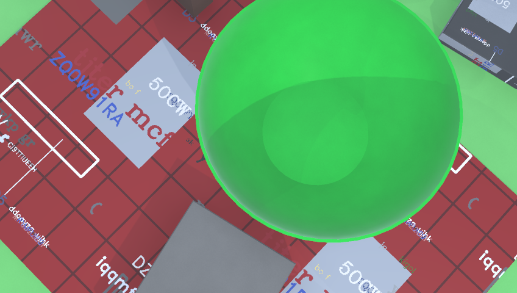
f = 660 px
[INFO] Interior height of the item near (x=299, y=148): 8.6 centimeters
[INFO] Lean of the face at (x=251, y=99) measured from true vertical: 41°
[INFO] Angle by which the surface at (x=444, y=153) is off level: 78°
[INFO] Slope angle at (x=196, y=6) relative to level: 90°
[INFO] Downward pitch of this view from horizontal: 80°
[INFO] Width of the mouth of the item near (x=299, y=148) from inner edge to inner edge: 17.6 centimeters
